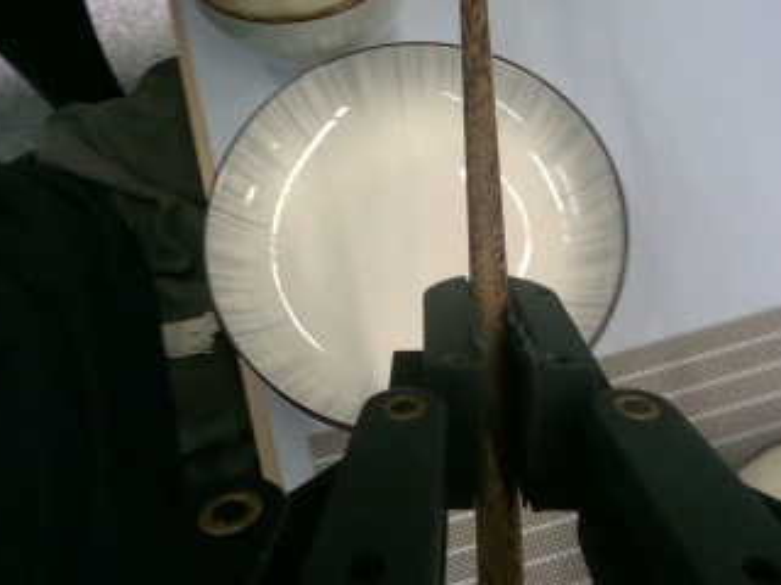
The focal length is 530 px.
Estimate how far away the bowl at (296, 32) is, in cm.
24.7
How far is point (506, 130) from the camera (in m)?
0.259
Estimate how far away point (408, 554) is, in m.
0.050
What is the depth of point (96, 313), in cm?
30.9
